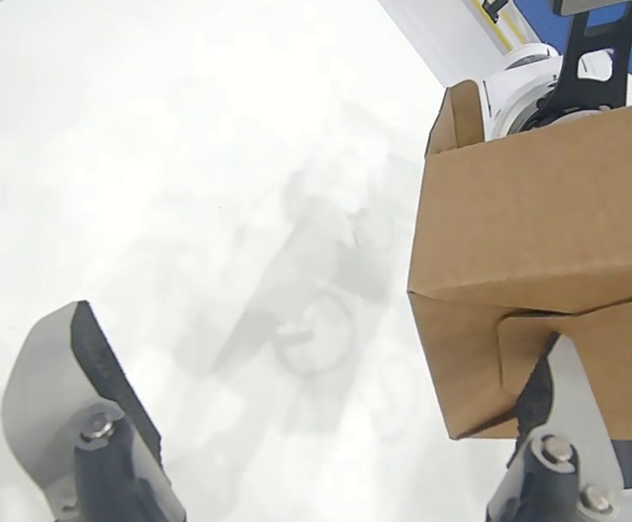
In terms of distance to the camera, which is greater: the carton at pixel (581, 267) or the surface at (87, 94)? The surface at (87, 94).
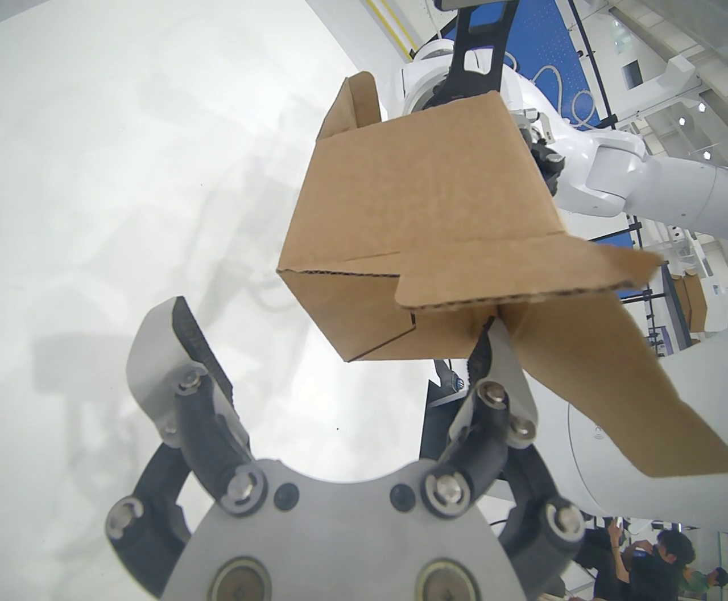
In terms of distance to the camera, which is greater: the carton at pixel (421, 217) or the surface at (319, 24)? The surface at (319, 24).
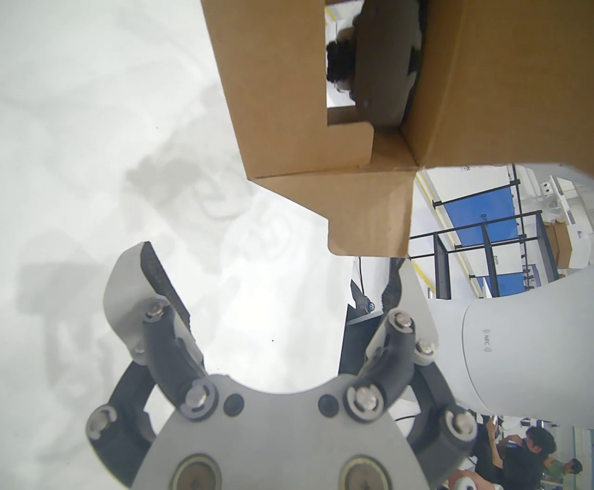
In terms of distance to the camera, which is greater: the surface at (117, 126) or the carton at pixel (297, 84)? The surface at (117, 126).
